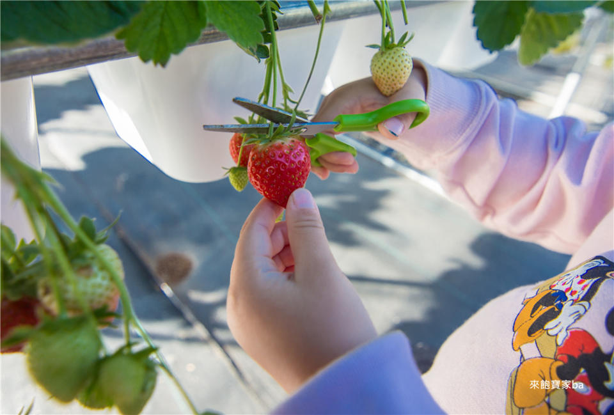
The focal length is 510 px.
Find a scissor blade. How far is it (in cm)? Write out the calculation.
Location: (265, 128)
Opposite edges: (204, 128), (337, 124)
Apparent span = √((337 - 204)² + (128 - 124)²) = 133 px
Real span ≈ 6.7 cm
Distance from the camera = focal length · real span / apparent span = 510 · 6.7 / 133 = 25.7 cm
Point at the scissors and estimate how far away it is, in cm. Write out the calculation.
Location: (318, 128)
Opposite edges: (204, 128), (427, 116)
Apparent span = √((427 - 204)² + (128 - 116)²) = 223 px
Real span ≈ 12.6 cm
Distance from the camera = focal length · real span / apparent span = 510 · 12.6 / 223 = 28.8 cm
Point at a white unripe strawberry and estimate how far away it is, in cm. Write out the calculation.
Location: (391, 66)
Opposite edges: (385, 95), (405, 33)
Apparent span = √((405 - 385)² + (95 - 33)²) = 65 px
Real span ≈ 3.8 cm
Distance from the camera = focal length · real span / apparent span = 510 · 3.8 / 65 = 29.8 cm
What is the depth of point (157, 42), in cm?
19.3
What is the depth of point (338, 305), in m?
0.232
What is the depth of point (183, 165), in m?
0.299
